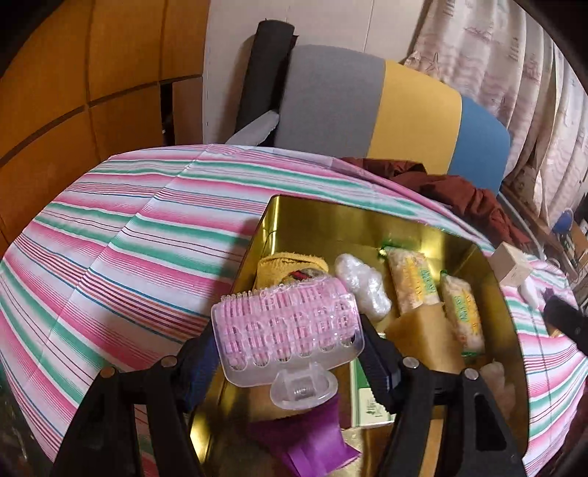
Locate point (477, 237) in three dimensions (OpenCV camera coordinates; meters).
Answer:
(0.385, -0.039, 0.339)

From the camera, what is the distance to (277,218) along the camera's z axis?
0.819 ft

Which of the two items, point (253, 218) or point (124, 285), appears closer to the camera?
point (124, 285)

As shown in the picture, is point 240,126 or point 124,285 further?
point 240,126

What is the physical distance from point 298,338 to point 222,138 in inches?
54.15

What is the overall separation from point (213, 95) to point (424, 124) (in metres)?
1.083

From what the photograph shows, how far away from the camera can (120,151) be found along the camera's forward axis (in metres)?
0.567

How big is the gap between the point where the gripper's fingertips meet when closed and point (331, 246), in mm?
146

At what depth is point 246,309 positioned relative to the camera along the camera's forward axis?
9.7cm

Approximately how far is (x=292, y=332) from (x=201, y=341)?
0.039 meters

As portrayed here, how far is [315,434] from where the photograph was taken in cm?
9.6

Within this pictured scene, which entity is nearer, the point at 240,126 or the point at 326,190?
the point at 326,190

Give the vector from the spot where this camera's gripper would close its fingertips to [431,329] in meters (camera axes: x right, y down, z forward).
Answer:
(0.103, 0.018, 0.003)

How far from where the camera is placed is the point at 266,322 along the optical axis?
0.094 meters

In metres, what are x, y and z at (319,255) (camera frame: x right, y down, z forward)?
(0.034, -0.001, 0.248)

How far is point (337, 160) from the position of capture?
15.80 inches

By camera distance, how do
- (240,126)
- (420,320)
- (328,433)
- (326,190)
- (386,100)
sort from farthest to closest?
(240,126) > (386,100) > (326,190) > (420,320) > (328,433)

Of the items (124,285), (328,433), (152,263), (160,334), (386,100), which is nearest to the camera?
(328,433)

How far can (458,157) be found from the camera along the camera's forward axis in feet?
2.339

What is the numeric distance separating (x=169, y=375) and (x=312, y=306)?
0.217ft

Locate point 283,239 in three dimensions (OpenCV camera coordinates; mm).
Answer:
(-6, -20, 260)

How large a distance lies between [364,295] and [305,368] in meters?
0.104

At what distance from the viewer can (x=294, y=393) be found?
90mm

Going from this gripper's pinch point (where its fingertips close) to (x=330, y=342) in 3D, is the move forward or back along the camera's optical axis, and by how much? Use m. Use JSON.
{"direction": "back", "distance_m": 0.037}

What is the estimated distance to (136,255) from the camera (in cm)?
21.8

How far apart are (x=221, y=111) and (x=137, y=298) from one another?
1248mm

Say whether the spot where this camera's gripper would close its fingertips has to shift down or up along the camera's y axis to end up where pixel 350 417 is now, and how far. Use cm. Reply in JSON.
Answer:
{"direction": "down", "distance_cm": 6.3}
